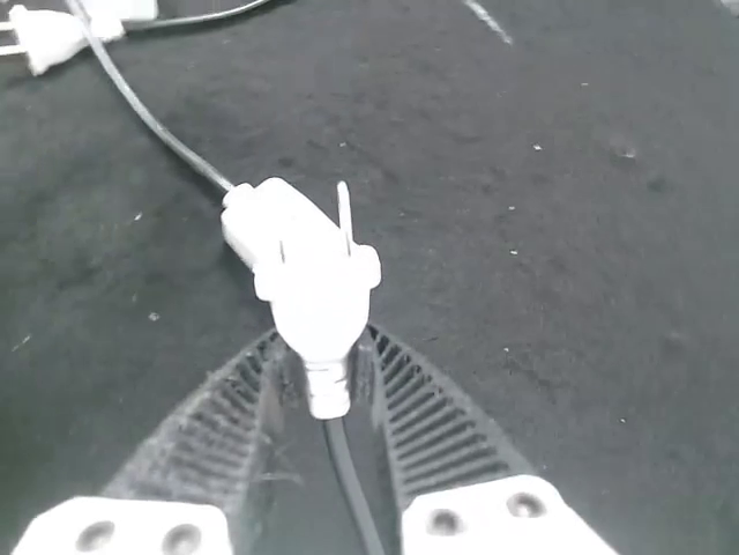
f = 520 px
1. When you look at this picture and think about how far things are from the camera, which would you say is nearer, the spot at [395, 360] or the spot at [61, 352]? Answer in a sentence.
It's the spot at [395, 360].
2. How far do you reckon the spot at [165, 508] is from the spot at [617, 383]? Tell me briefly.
Looks like 8.0 inches.
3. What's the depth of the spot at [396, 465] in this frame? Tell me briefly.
Close to 3.3 inches.
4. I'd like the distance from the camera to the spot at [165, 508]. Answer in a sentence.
I'd estimate 2.9 inches.
